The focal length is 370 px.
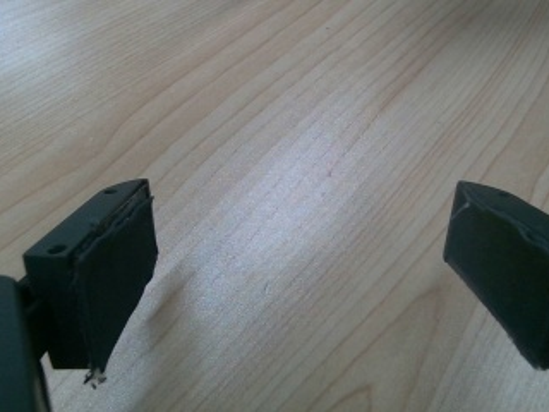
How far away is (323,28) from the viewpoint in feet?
0.596

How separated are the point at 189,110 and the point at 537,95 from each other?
0.158 m

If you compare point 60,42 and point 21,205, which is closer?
point 21,205

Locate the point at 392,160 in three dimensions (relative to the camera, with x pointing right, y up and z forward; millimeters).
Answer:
(47, 18, 148)

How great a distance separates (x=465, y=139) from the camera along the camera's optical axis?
15.5 centimetres

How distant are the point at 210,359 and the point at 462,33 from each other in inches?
7.57

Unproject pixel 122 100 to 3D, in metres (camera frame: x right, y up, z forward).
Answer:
(-0.062, 0.043, 0.153)

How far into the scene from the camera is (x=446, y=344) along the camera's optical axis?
0.116 m

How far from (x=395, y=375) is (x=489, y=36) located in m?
0.173

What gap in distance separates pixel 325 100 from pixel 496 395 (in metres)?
0.123

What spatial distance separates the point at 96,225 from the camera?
7.5 centimetres

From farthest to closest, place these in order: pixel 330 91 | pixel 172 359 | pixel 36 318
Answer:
pixel 330 91
pixel 172 359
pixel 36 318

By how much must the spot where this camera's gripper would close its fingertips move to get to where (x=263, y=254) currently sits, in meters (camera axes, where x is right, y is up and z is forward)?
(-0.015, -0.015, 0.015)

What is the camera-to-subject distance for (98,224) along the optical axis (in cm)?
7.5

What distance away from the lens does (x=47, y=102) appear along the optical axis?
0.493 ft

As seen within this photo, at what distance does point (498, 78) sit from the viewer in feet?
0.570

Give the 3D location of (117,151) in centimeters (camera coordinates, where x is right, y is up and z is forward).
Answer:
(-5.9, 2.0, 14.1)

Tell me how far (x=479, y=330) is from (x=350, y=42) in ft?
0.448

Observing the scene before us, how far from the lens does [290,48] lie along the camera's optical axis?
173 mm

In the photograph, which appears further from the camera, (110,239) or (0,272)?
(0,272)

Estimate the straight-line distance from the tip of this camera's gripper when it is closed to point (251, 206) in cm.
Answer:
3.0

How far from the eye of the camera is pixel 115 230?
0.260 ft

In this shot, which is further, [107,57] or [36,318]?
[107,57]

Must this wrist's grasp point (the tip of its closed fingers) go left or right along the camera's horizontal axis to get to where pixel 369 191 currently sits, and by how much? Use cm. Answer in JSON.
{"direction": "right", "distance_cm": 2.5}

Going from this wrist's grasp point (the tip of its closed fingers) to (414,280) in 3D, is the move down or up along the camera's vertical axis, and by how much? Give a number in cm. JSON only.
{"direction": "down", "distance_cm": 2.3}

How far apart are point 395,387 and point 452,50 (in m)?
0.157

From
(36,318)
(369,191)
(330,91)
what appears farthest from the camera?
(330,91)
